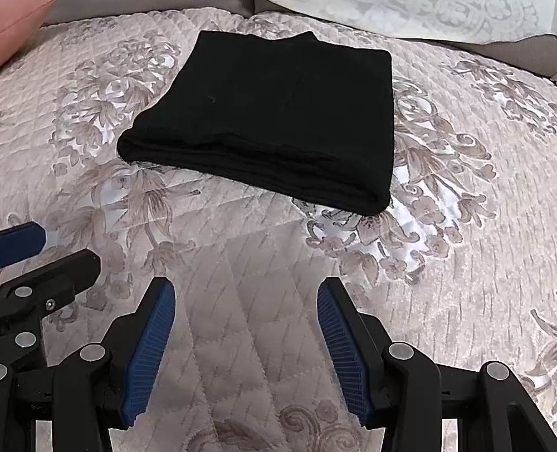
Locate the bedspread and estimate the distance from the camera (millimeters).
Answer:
[524, 271], 182 millimeters

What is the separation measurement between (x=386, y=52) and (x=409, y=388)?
13.30 inches

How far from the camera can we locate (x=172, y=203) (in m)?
0.226

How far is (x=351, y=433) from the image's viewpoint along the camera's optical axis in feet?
0.450

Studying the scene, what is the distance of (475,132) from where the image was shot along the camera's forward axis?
0.878 ft

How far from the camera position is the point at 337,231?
8.20 inches

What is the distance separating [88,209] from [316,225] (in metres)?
0.165

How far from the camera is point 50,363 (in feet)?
0.498

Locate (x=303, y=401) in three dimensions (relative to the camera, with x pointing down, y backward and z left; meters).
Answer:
(0.083, -0.147, -0.013)

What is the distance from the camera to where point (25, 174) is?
0.260 meters

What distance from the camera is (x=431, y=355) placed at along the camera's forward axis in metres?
0.157

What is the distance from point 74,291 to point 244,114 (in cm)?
17.0

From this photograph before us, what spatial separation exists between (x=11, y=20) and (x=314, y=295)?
63.8 centimetres

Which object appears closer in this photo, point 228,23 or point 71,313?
point 71,313

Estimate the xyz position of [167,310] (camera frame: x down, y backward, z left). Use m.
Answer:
(0.029, -0.109, 0.037)

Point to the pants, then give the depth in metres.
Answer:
(274,116), 0.235 metres

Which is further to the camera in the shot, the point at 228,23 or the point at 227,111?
the point at 228,23

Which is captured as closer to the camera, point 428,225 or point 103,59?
point 428,225

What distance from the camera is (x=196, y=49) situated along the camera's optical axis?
307 mm
